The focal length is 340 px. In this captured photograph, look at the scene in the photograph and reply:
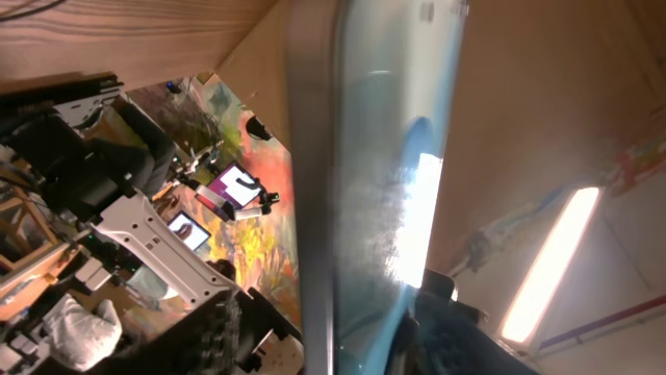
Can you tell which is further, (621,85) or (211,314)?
(621,85)

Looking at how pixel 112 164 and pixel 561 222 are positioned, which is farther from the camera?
pixel 561 222

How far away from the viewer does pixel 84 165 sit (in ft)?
1.336

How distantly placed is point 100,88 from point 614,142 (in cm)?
102.8

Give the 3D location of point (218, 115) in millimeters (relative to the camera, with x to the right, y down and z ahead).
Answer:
(-840, -531, 2438)

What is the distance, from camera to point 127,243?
0.406m

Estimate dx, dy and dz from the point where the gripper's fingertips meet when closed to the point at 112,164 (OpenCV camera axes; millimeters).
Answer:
(-273, -64, 319)

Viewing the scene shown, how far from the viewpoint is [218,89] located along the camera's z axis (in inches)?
93.17

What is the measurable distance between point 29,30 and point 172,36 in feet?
0.807

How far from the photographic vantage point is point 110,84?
1.656 feet

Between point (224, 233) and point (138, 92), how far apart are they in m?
1.288

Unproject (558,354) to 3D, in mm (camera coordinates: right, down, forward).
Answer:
(1897, 1406, 2822)

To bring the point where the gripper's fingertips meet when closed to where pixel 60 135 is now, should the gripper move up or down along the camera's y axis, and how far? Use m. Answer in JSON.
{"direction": "up", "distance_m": 0.099}

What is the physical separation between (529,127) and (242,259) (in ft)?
8.767

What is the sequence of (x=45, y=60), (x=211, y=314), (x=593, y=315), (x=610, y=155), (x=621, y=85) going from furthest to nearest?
(x=593, y=315) > (x=610, y=155) > (x=621, y=85) > (x=45, y=60) > (x=211, y=314)

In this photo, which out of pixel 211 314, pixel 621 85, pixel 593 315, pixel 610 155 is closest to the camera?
pixel 211 314

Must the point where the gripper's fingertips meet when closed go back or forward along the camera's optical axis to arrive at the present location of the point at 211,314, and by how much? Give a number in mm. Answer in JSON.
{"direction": "back", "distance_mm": 19}

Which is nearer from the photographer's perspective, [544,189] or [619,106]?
[619,106]

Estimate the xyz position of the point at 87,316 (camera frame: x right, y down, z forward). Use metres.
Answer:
(-1.214, 0.630, 1.645)

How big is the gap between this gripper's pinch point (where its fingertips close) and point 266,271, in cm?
308.1

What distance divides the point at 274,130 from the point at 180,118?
1.770 metres

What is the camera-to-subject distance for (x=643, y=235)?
7.959 ft

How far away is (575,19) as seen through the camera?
682 millimetres

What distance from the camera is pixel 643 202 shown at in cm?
241.8

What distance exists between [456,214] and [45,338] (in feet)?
6.116

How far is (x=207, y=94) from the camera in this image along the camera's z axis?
2.382m

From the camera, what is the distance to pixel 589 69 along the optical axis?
715 millimetres
